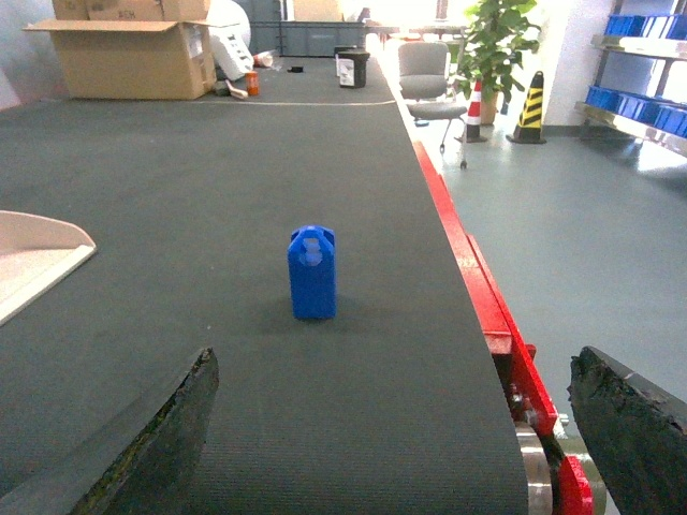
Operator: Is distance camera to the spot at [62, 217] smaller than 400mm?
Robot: nope
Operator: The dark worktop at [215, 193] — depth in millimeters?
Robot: 783mm
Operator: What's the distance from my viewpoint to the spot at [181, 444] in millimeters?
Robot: 83mm
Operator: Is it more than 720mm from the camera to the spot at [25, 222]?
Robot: nope
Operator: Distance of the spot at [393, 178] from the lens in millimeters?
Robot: 858mm
